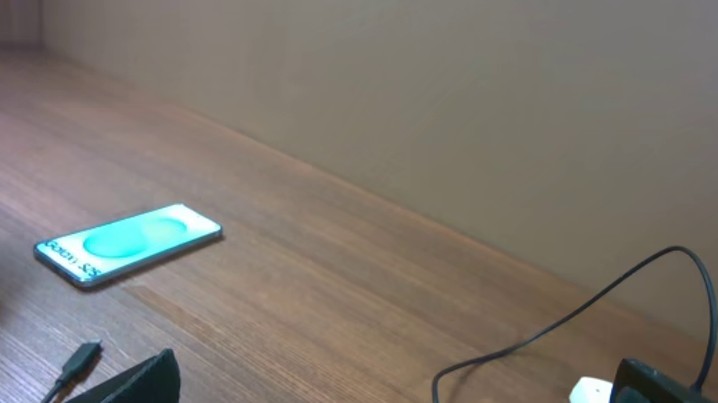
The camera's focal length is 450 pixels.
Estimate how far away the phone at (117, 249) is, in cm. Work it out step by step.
Actual size ≈ 14.5 cm
Endpoints: (53, 268), (216, 221)
Size in pixels = √((216 − 53)² + (268 − 221)²) = 170 px
Depth = focal length × actual size ÷ size in pixels = 450 × 14.5 ÷ 170 = 38.4 cm
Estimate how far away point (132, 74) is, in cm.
81.2
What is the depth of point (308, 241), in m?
0.50
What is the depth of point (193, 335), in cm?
33.6
